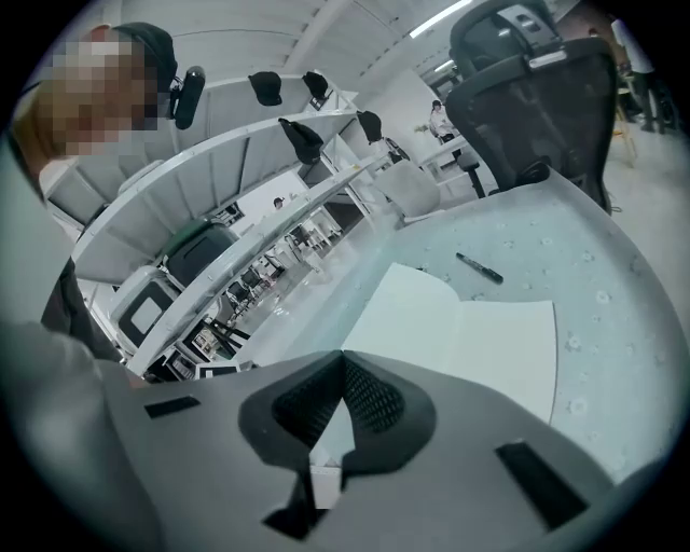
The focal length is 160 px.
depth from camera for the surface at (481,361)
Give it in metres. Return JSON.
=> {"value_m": 0.157}
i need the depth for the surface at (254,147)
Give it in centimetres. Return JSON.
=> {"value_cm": 65.3}
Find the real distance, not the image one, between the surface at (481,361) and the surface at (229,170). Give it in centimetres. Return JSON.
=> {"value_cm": 117.0}
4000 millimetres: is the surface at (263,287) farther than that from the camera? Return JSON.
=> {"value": true}
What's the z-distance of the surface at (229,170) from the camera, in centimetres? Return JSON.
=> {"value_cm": 68.6}
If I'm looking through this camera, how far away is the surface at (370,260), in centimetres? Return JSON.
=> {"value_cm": 61.9}
